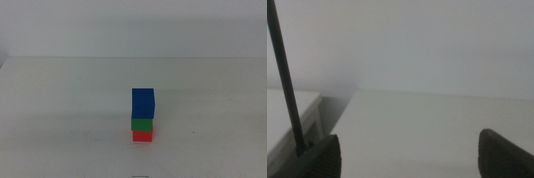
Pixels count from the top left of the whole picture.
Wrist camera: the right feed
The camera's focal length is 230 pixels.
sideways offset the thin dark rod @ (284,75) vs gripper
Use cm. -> Best guess: 23.8 cm left.
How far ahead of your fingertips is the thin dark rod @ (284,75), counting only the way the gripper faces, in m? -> Approximately 0.331 m.
